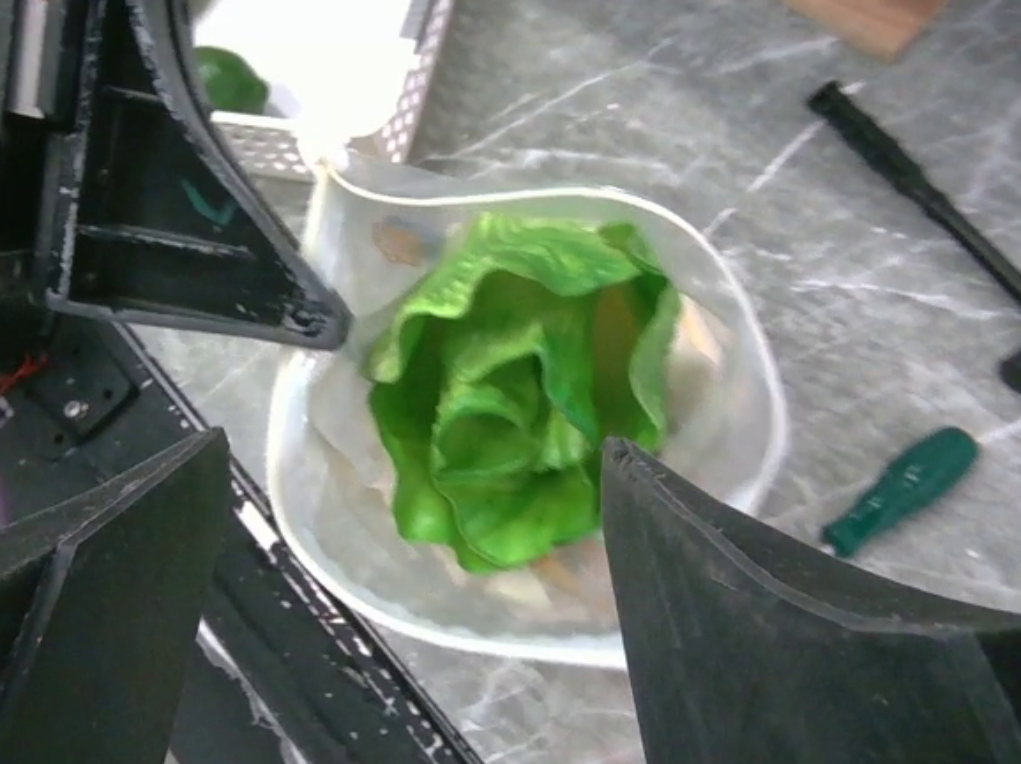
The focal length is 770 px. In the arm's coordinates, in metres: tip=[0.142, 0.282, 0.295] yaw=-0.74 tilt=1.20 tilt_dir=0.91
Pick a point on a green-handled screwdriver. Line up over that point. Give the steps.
Green-handled screwdriver: pixel (905, 489)
Going straight down, the gripper lands at: (495, 518)
Error right in the picture: about 0.184 m
Error up in the picture: about 0.026 m
Picture right, in the arm's axes = (cos(yaw), sin(yaw)) = (cos(-0.74), sin(-0.74)) = (0.738, -0.674)
Picture up, in the arm's axes = (-sin(yaw), cos(yaw)) = (0.674, 0.738)
Move = error right * picture right + error up * picture up = 0.184 * (0.738, -0.674) + 0.026 * (0.674, 0.738) = (0.153, -0.105) m
Goal = tip + move = (0.142, 0.282) + (0.153, -0.105) = (0.295, 0.177) m
Distance to move = sqrt(0.153^2 + (-0.105)^2) = 0.186 m
Lined up already (within 0.02 m)? 0.186 >= 0.02, so no
